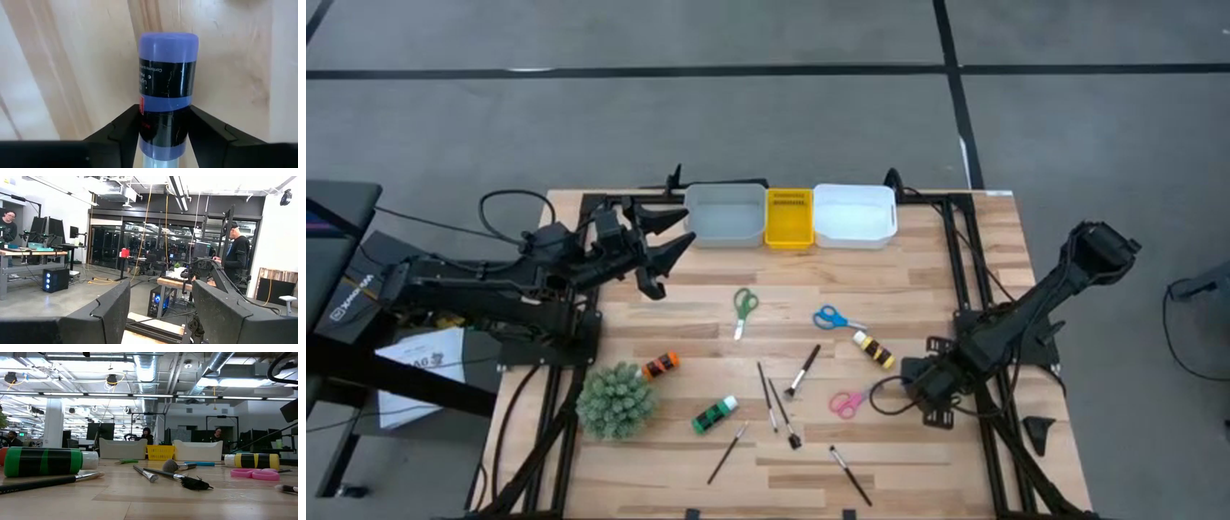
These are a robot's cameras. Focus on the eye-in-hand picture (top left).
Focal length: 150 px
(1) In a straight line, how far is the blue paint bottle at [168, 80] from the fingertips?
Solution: Roughly 3.7 cm.
